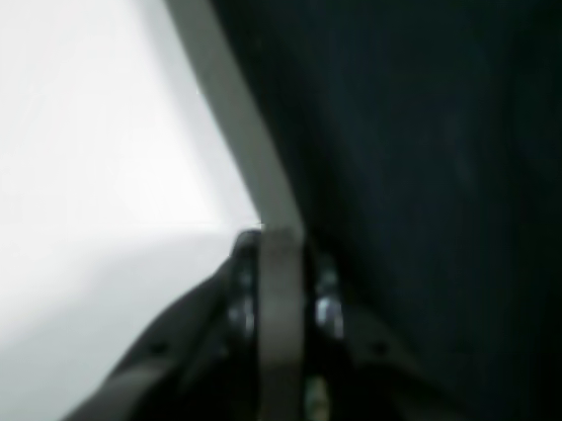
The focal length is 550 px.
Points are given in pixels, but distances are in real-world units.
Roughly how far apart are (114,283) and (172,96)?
0.044 metres

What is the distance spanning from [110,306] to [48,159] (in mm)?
35

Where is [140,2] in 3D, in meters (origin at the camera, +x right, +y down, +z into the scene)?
(-0.032, -0.046, 0.129)

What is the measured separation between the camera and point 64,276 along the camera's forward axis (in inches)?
4.65

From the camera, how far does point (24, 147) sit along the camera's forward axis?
0.121m

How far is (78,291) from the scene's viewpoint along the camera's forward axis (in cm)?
11.8

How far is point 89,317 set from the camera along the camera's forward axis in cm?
11.7

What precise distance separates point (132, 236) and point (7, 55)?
0.048 meters

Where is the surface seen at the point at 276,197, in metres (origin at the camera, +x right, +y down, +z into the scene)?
(-0.001, -0.003, 0.126)

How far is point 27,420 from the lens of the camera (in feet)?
0.367

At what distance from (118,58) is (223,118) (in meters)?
0.027

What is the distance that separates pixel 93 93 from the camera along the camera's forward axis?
12.5 cm

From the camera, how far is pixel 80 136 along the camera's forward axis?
0.403ft

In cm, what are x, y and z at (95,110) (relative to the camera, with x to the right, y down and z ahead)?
(-4.1, -2.2, 12.4)

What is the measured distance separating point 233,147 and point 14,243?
0.171 feet

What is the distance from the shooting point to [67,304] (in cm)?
11.7

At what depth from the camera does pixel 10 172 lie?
0.120 m
